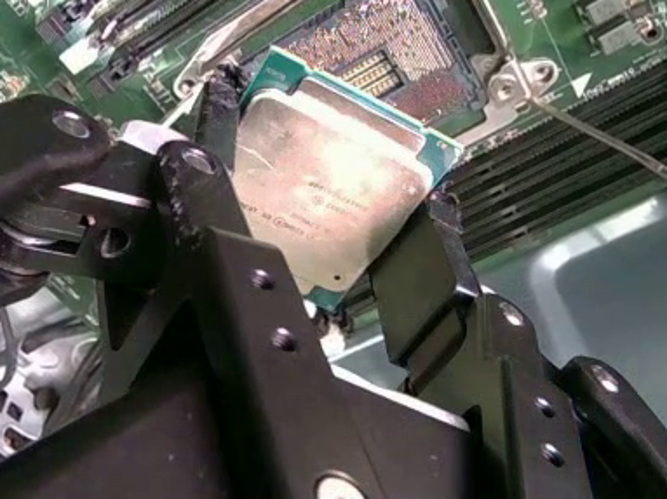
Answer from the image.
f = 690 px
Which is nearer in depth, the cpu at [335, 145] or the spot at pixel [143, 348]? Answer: spot at pixel [143, 348]
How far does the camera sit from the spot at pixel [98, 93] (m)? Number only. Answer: 0.195
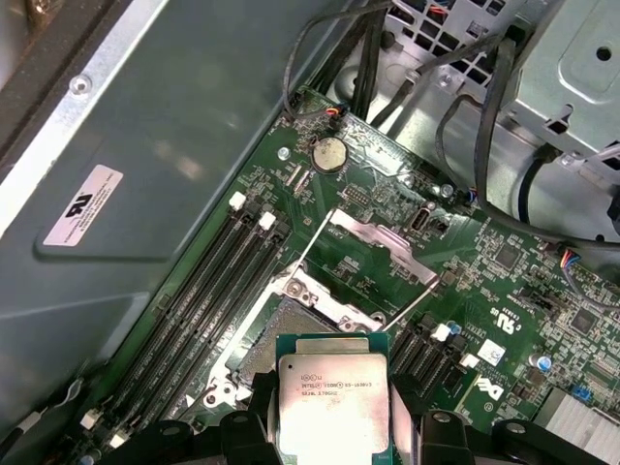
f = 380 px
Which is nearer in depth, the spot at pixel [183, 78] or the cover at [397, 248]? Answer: spot at pixel [183, 78]
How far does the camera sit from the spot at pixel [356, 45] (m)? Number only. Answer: 0.253
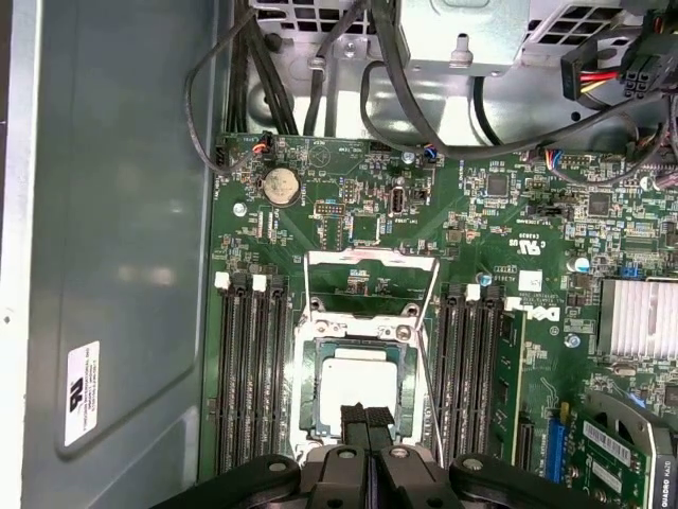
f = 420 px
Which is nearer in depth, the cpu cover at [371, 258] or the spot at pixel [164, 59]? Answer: spot at pixel [164, 59]
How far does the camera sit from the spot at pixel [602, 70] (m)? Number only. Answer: 0.192
